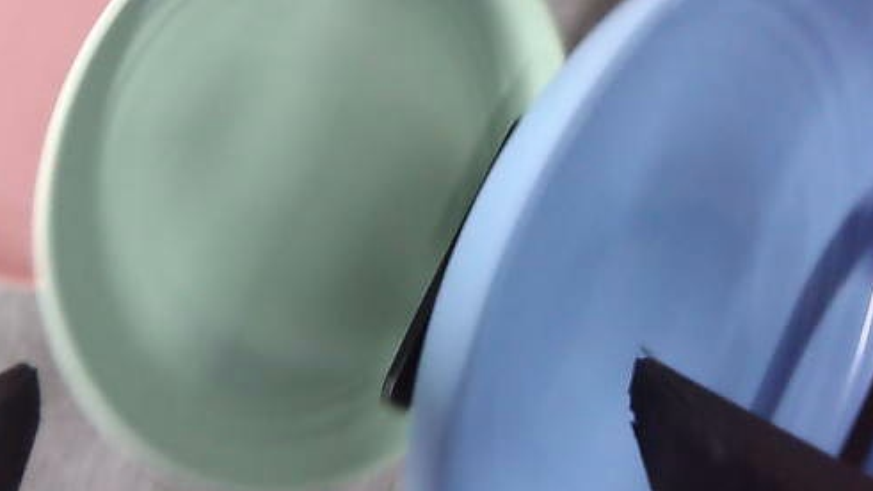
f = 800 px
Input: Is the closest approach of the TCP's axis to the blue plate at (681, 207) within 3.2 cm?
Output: no
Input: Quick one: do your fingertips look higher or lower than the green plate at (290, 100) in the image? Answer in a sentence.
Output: In the image, the fingertips appear lower than the green plate at (290, 100).
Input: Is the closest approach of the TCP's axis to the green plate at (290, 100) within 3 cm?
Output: yes
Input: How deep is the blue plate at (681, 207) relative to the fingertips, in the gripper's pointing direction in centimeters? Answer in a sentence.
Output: The blue plate at (681, 207) is 6.8 cm ahead.
